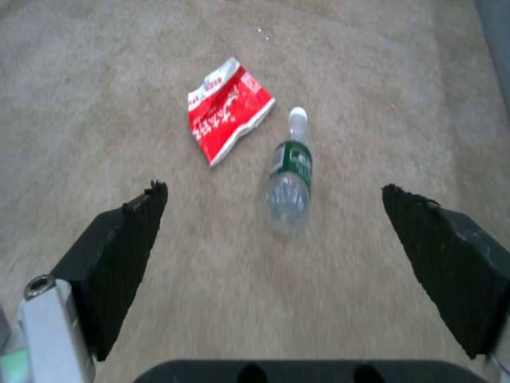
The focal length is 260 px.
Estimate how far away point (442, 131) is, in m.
0.49
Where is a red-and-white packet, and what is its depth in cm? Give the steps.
Position in the image: (229, 105)
Edge pixels: (194, 136), (254, 79)
Span in the image = √((254 - 194)² + (136 - 79)²) = 83 px
Real span ≈ 14.9 cm
Depth = focal length × real span / span in the image = 260 × 14.9 / 83 = 46.7 cm
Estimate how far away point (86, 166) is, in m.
0.39
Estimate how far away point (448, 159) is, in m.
0.46
